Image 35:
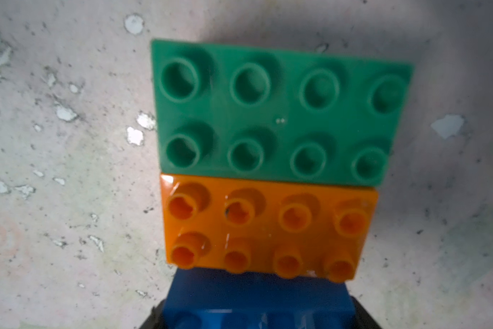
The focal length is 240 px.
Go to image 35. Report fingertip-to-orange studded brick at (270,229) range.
0.040 m
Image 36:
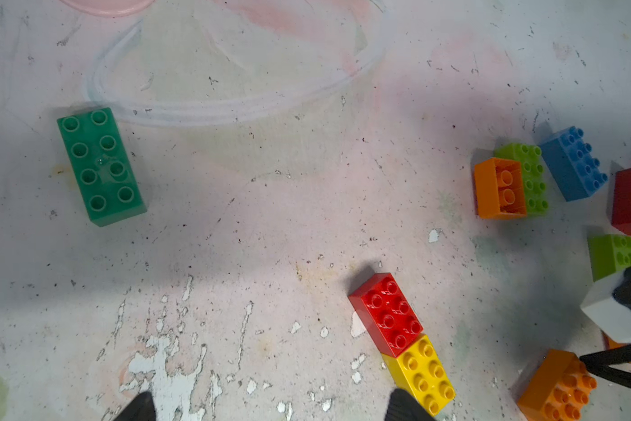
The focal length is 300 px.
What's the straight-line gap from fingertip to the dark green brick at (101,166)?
0.165 m
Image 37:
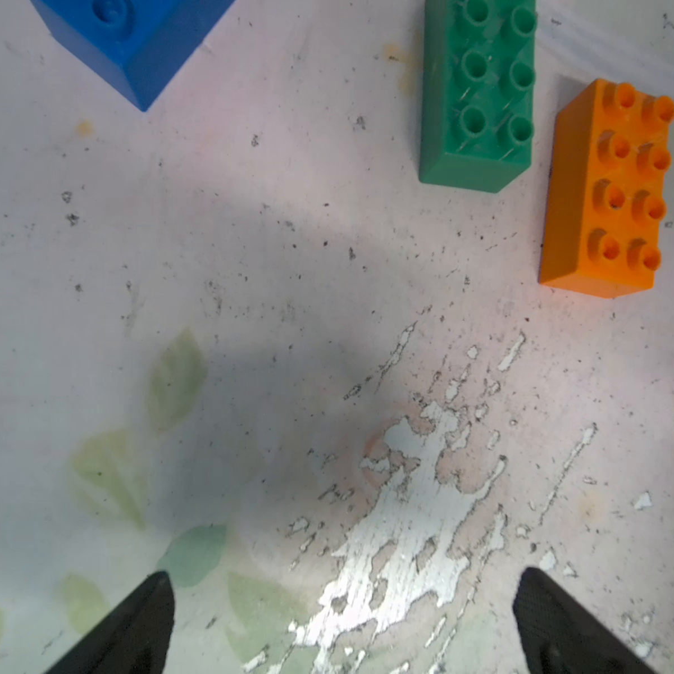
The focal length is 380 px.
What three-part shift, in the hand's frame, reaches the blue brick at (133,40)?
left: 0.058 m, up: 0.114 m, forward: 0.066 m
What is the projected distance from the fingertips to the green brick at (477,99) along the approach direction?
0.082 m
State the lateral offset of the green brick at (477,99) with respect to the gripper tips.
right: 0.043 m
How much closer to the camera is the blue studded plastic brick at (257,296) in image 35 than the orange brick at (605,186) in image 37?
0.043 m
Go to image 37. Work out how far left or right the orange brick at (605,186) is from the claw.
right: 0.087 m
